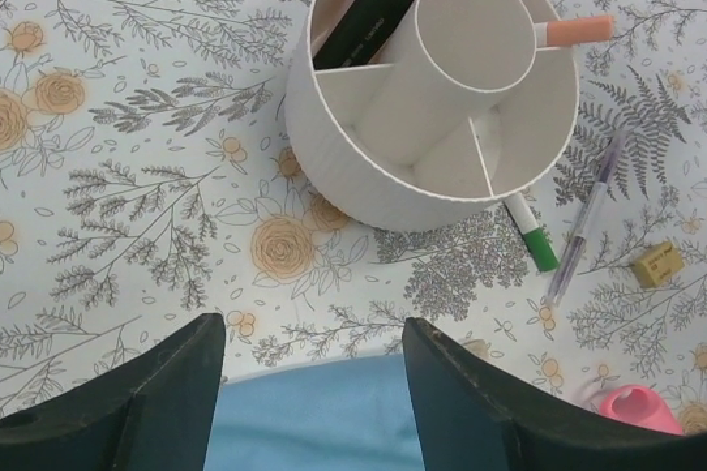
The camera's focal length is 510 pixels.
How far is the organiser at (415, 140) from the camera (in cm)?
27.0
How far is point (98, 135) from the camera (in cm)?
30.1
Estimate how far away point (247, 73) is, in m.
0.33
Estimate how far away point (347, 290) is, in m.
0.32
